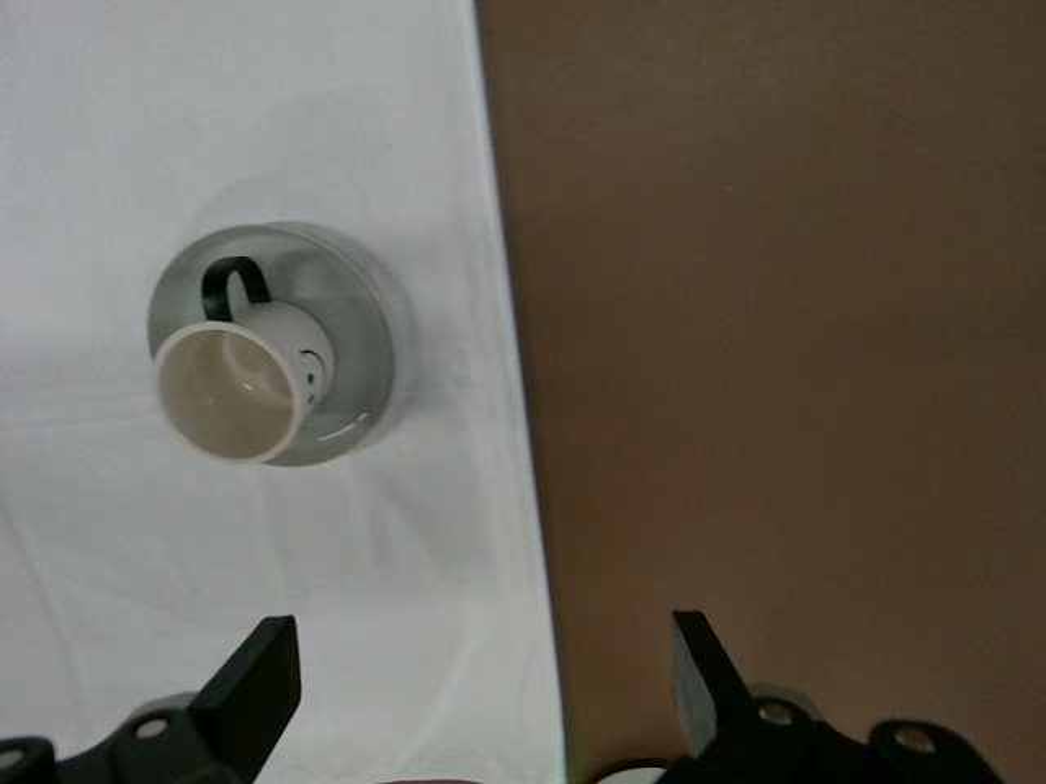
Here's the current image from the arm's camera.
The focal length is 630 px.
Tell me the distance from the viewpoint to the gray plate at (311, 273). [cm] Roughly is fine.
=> About 45cm.
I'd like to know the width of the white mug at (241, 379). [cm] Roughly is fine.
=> About 9cm.
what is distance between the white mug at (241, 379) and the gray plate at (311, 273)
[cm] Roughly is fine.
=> About 10cm.
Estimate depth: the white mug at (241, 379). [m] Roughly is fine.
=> About 0.48m.
